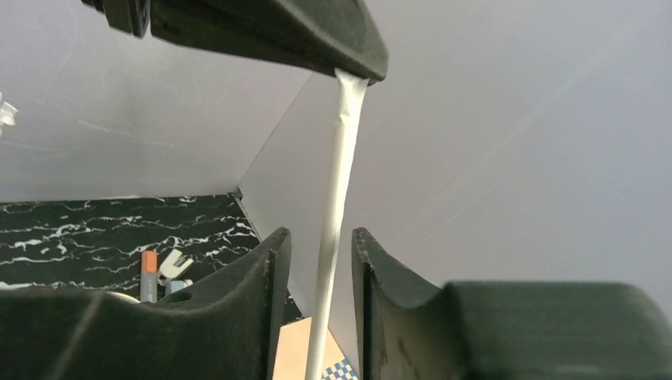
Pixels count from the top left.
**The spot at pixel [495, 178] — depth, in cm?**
~52.3 centimeters.

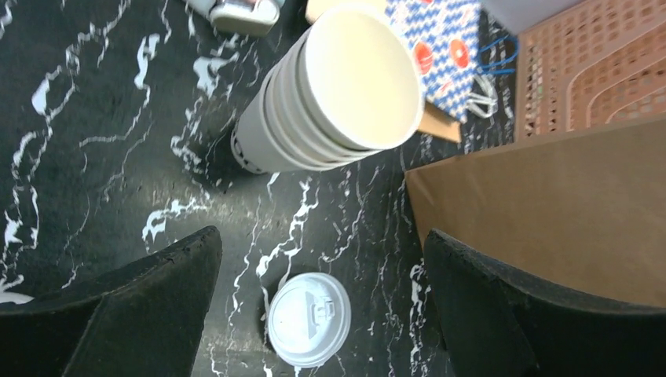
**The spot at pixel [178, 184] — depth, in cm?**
~30.2 centimeters.

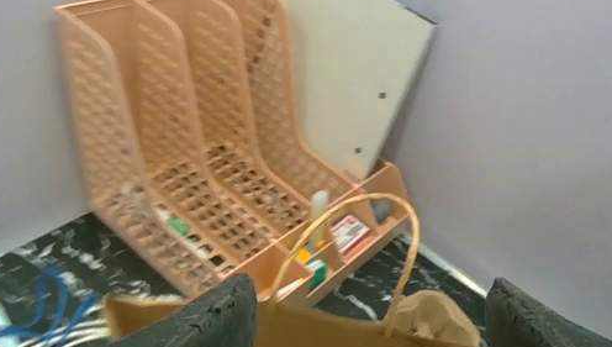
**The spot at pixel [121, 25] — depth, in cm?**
~63.8 centimeters.

